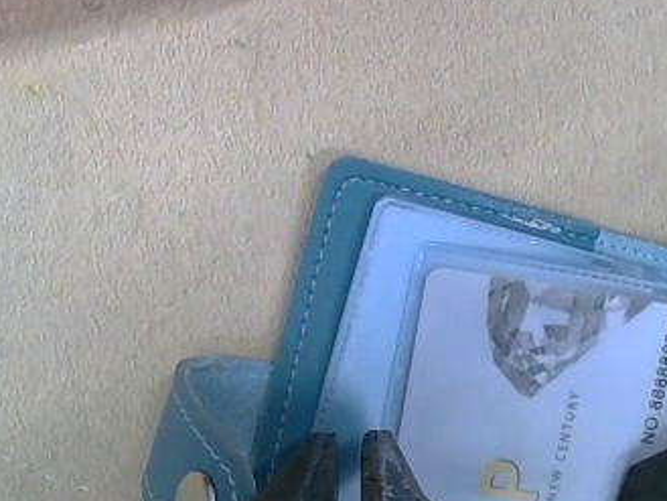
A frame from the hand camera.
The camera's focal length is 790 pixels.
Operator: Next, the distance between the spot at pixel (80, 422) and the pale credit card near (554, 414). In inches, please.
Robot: Roughly 3.5 inches
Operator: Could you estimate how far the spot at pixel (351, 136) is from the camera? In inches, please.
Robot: Roughly 5.9 inches
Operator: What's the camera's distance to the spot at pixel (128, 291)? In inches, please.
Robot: Roughly 5.6 inches
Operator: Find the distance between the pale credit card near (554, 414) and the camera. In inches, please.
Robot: Roughly 5.9 inches
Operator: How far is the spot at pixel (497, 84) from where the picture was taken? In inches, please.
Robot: Roughly 6.1 inches
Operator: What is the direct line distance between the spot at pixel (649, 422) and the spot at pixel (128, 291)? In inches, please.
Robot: Roughly 4.1 inches
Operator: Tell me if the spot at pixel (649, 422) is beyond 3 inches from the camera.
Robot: Yes
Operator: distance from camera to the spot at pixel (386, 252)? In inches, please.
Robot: Roughly 5.8 inches
